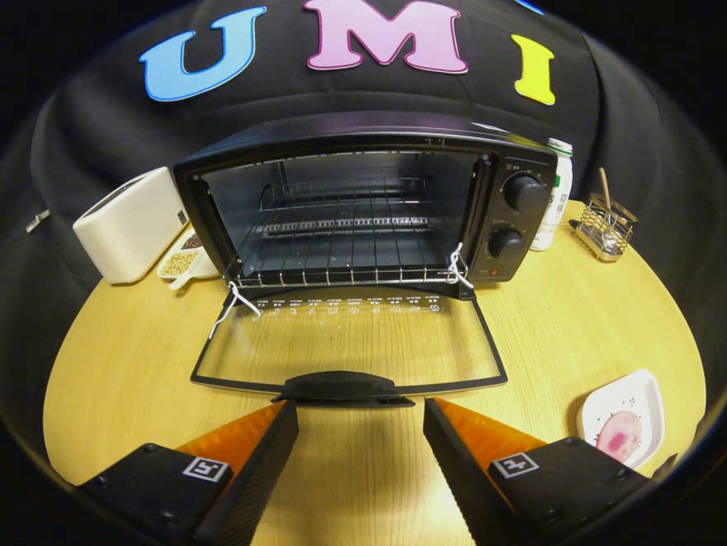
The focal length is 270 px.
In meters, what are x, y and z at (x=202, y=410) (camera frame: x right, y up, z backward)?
(-0.164, -0.155, -0.204)

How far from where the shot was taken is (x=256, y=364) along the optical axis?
0.24m

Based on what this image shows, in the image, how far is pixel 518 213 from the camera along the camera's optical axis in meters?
0.22

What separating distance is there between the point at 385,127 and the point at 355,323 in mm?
217

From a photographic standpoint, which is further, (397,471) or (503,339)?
(503,339)

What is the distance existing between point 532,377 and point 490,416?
65 millimetres

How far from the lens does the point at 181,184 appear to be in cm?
18.0

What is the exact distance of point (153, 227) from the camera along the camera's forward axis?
1.192 ft

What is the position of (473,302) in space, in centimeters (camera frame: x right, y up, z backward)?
(12.6, -3.7, -29.1)

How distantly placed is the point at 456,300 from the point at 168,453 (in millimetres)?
301

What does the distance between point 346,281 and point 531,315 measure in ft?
0.71

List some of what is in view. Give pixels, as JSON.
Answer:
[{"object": "white plate", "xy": [642, 398]}, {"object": "pale wooden tabletop", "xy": [117, 373]}, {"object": "lowered glass door", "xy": [348, 337]}, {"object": "black toaster oven", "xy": [364, 209]}]

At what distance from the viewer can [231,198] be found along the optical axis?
0.24 metres

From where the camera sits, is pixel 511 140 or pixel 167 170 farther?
pixel 167 170

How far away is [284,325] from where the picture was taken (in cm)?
28.4

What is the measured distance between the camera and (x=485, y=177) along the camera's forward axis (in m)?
0.20

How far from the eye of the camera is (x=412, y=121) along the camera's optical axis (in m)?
0.22
